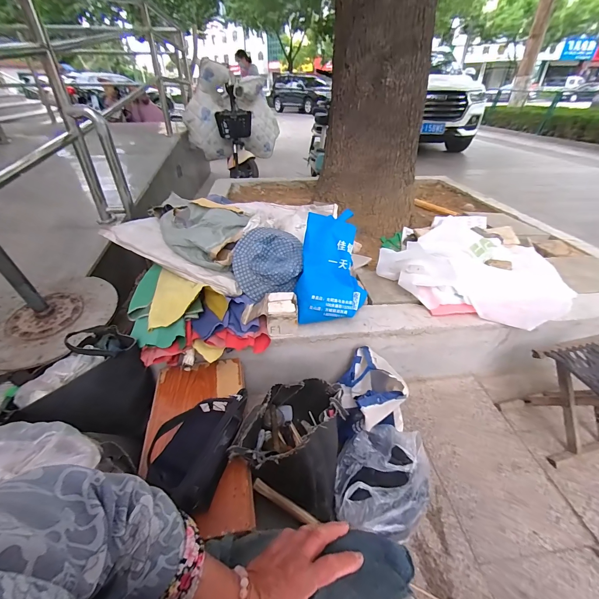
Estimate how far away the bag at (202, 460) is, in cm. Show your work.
Edges: (243, 388), (191, 516)
Physical size ≈ 32.4 cm
Apparent size = √((243 − 191)² + (516 − 388)²) = 138 px
Focal length ≈ 300 px
Depth = focal length × physical size ÷ apparent size = 300 × 32.4 ÷ 138 = 70.4 cm
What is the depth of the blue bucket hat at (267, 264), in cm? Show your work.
Edges: (257, 227), (257, 302)
Physical size ≈ 26.0 cm
Apparent size = 302 − 227 = 75 px
Depth = focal length × physical size ÷ apparent size = 300 × 26.0 ÷ 75 = 104.0 cm
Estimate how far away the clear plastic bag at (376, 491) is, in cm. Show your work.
Edges: (392, 425), (392, 540)
Physical size ≈ 28.9 cm
Apparent size = 540 − 425 = 115 px
Depth = focal length × physical size ÷ apparent size = 300 × 28.9 ÷ 115 = 75.4 cm
